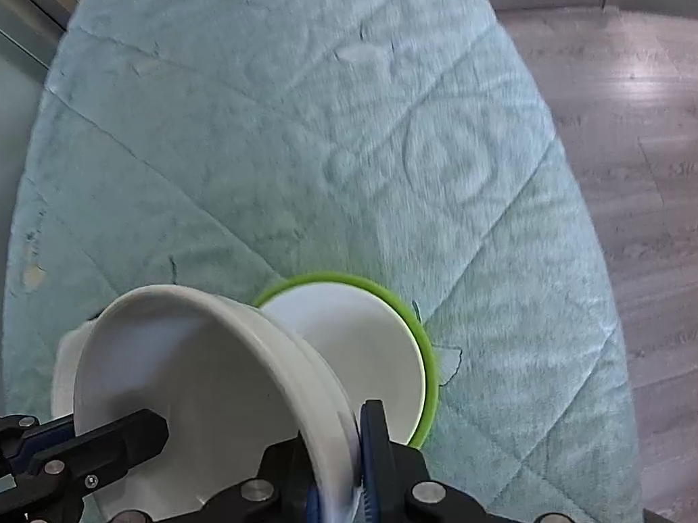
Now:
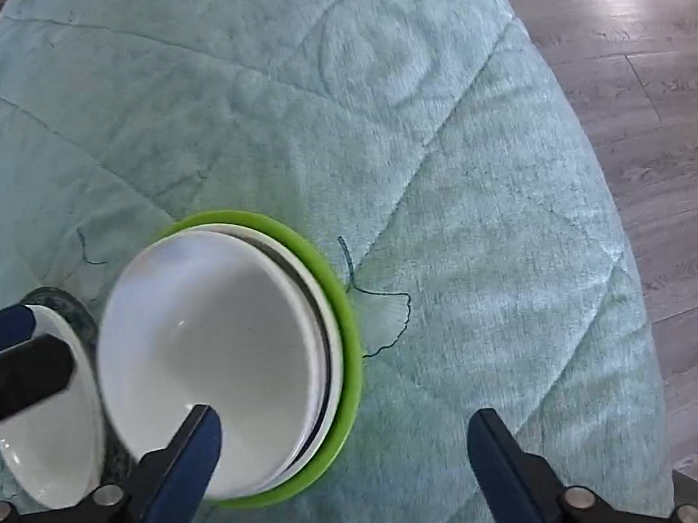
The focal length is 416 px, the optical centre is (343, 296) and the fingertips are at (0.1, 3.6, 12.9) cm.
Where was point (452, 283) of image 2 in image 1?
[493, 343]
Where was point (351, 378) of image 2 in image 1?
[429, 404]
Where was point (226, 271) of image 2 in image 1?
[359, 318]
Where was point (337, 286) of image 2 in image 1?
[424, 337]
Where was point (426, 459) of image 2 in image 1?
[461, 471]
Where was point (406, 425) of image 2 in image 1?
[449, 444]
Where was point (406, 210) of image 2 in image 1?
[463, 286]
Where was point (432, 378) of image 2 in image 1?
[471, 411]
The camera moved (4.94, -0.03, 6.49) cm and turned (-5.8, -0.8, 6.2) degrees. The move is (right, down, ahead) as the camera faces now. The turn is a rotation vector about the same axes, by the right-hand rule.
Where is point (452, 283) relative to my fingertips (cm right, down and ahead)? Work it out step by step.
In image 1: (493, 343)
Lens distortion: too large to triangulate
Depth ≈ 18.6 cm
Right of the camera = (x - centre x) · depth / focal length = (452 - 343) · 18.6 / 416 = 4.9 cm
Down from the camera = (y - centre y) · depth / focal length = (283 - 296) · 18.6 / 416 = -0.6 cm
Offset = (right, down, depth) - fingertips = (4.9, -0.6, 18.6) - (0.1, 3.6, 12.9) = (4.8, -4.2, 5.7) cm
Is that point where the fingertips would close? no
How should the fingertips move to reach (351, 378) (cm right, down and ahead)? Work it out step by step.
In image 1: (429, 404)
Lens distortion: small
With the camera's turn undone = (429, 404) rotated by (5.8, 0.8, -6.2) degrees = (442, 350)
Disparity in x = 442 - 351 = 91 px
Pixels from centre = 442 - 343 = 99 px
Depth = (focal length · move right - pixels from centre · move ahead) / disparity = (416 · 4.94 - 99 · 6.49) / 91 = (2055.04 - 642.51) / 91 = 1412.53 / 91 = 15.5 cm
Right of the camera = (x - centre x) · depth / focal length = (351 - 343) · 15.5 / 416 = 0.3 cm
Down from the camera = (y - centre y) · depth / focal length = (378 - 296) · 15.5 / 416 = 3.1 cm
Offset = (right, down, depth) - fingertips = (0.3, 3.1, 15.5) - (0.1, 3.6, 12.9) = (0.2, -0.5, 2.6) cm
Is that point where the fingertips would close? no
